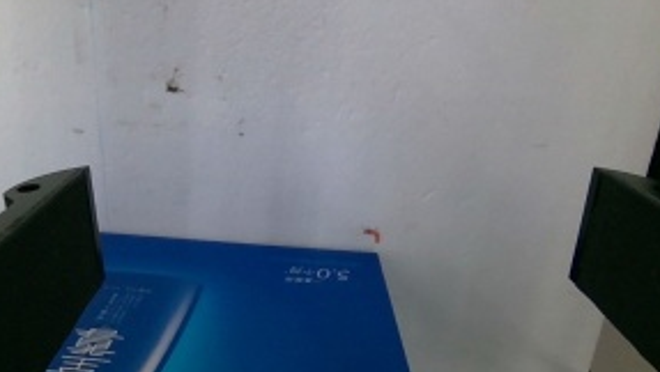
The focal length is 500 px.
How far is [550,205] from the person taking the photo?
28.3 centimetres

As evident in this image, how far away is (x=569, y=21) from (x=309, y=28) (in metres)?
0.127

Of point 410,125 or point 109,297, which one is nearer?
point 109,297

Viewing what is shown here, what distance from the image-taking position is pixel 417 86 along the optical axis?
25.7cm

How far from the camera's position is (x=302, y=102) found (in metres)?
0.257

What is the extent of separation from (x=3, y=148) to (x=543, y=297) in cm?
31.7

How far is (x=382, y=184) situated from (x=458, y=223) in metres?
0.049

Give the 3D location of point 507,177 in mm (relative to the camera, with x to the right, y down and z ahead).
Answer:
(94, -4, 276)

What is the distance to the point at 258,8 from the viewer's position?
0.241 m

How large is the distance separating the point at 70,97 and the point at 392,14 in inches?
6.71

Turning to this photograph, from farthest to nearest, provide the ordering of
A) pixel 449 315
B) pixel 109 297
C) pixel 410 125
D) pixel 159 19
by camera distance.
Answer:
pixel 449 315 > pixel 410 125 > pixel 159 19 > pixel 109 297

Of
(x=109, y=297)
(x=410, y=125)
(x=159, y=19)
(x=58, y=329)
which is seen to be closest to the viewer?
(x=58, y=329)

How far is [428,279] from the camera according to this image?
294mm

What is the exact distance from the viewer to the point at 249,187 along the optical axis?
271 mm

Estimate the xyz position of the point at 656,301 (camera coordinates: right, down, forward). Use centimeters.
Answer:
(5.1, 1.8, 8.3)

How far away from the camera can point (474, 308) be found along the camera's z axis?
0.991 feet

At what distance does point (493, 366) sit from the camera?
0.316m

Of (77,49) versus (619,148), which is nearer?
(77,49)

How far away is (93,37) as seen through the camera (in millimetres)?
241

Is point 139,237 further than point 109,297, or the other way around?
point 139,237

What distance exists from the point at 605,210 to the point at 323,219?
0.194m

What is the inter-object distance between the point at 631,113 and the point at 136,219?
270mm

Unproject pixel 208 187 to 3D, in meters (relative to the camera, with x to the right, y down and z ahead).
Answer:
(-0.067, 0.001, 0.270)
